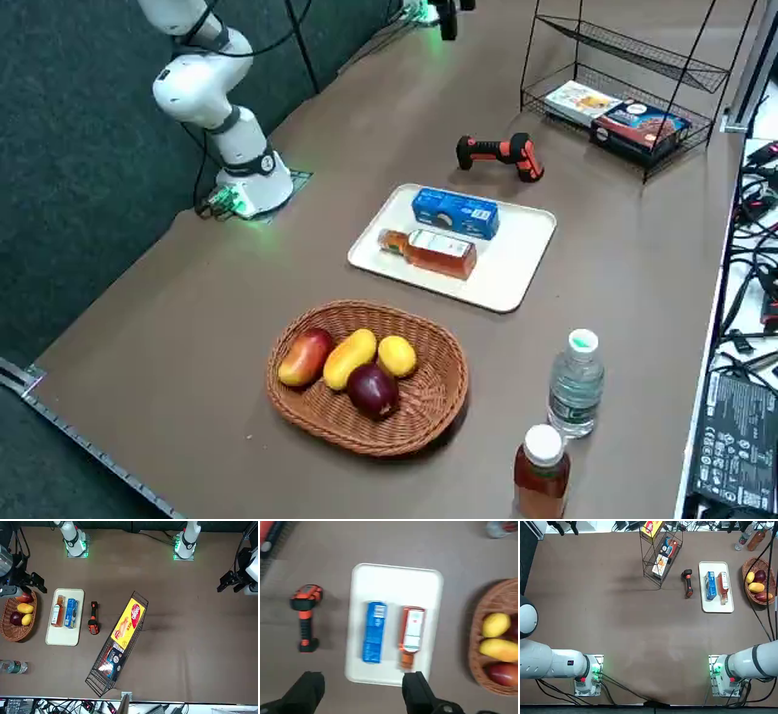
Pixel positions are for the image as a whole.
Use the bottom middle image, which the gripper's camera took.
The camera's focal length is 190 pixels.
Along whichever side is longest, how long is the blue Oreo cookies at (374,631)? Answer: ~17.9 cm
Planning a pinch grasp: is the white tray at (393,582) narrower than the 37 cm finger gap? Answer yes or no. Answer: yes
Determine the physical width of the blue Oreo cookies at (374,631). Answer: ~5.3 cm
